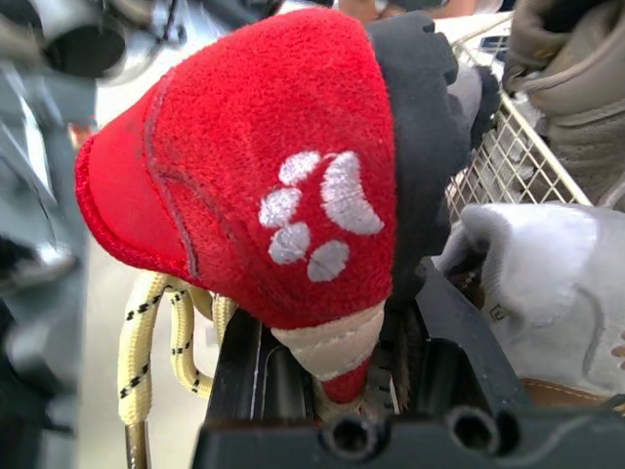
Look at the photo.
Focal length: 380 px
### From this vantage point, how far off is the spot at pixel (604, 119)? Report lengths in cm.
Roughly 15.3 cm from the viewpoint.

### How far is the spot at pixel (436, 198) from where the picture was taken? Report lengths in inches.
2.2 in or so.

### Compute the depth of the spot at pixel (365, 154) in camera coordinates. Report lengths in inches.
The camera is 2.1 in from the spot at pixel (365, 154).

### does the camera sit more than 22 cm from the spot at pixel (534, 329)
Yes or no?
No

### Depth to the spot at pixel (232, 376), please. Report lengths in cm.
6.0 cm from the camera.

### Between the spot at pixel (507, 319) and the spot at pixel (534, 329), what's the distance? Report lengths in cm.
Somewhere around 0.7 cm.

